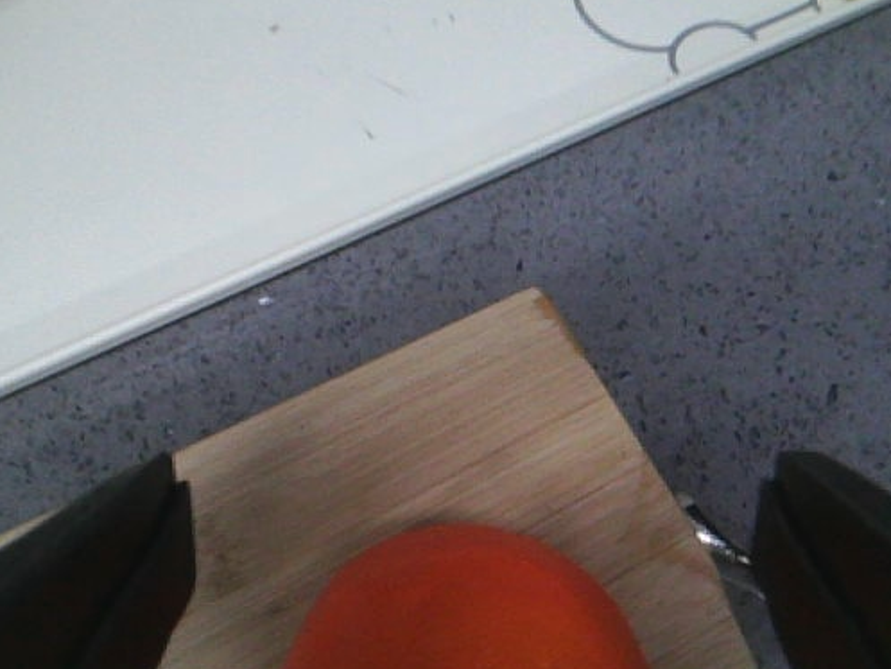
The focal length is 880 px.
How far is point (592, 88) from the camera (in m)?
0.267
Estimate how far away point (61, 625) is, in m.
0.079
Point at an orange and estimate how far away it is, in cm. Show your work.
Location: (465, 651)
Edge pixels: (291, 650), (642, 650)
Apparent size = 642 - 291 = 351 px
Real size: about 6.2 cm
Distance = focal length * real size / apparent size = 880 * 6.2 / 351 = 15.5 cm
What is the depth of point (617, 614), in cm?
16.1
